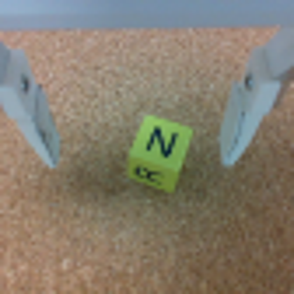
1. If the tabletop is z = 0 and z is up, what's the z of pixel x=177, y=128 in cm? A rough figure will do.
3
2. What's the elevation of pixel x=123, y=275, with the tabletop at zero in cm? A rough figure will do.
0
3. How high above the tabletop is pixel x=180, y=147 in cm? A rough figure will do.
3
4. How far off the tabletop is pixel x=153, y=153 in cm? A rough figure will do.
3
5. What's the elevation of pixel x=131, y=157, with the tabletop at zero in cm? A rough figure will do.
3
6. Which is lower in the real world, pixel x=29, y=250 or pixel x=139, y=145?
pixel x=29, y=250
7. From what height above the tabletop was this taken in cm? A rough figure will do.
24
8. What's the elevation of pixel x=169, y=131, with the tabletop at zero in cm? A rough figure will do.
3
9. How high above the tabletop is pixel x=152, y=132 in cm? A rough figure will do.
3
